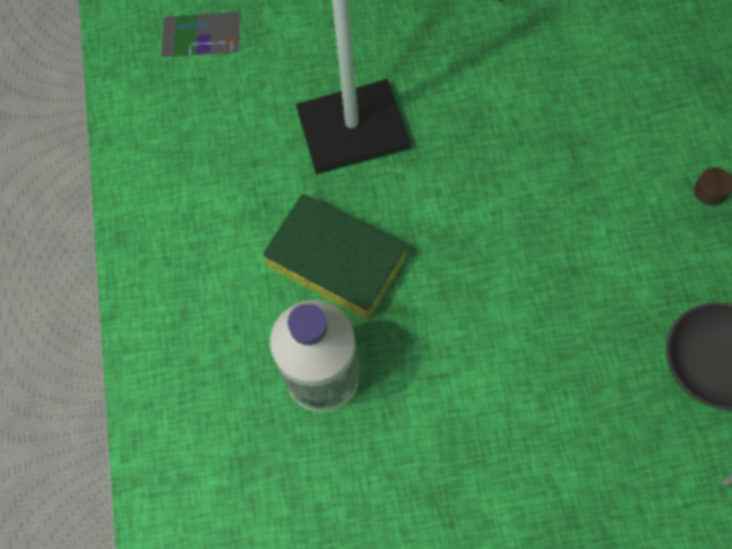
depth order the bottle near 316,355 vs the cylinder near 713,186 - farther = The cylinder.
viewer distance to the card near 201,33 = 99.8 centimeters.
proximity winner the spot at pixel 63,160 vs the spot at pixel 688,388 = The spot at pixel 688,388.
